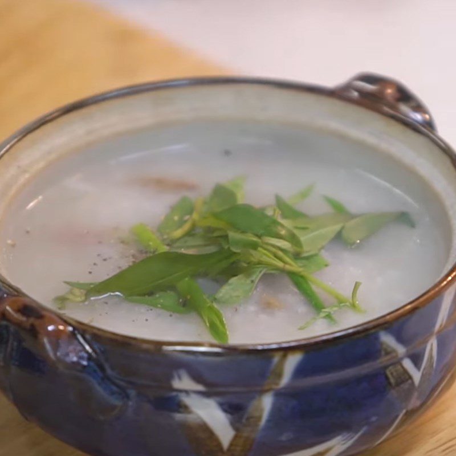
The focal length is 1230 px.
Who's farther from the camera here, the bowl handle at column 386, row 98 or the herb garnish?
The bowl handle
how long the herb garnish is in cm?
12.7 centimetres
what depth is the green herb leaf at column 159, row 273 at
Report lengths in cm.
41.6 centimetres
